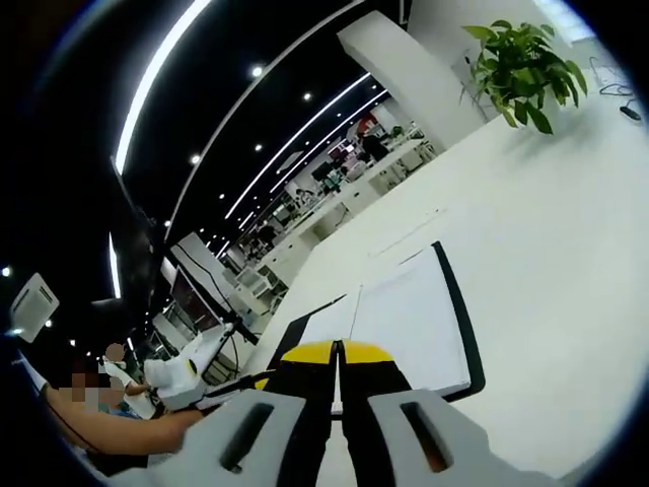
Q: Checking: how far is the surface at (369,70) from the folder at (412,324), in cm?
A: Roughly 332.7 cm.
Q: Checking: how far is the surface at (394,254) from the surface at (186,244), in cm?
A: Roughly 525.5 cm.
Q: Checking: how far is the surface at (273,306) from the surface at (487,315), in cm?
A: Roughly 363.9 cm.
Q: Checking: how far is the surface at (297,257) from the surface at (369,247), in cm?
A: Roughly 231.4 cm.
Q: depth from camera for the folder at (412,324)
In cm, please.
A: Around 27.7 cm.
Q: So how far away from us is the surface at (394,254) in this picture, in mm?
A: The depth is 512 mm.
